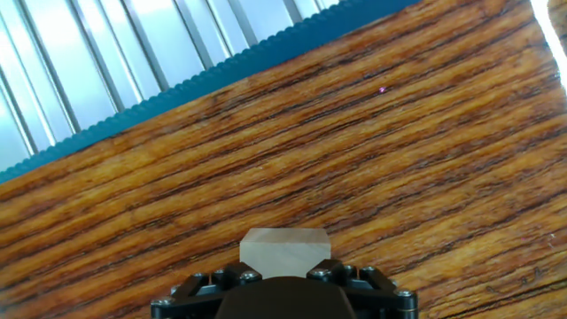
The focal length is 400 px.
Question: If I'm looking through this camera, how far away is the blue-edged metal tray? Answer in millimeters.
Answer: 311 millimeters

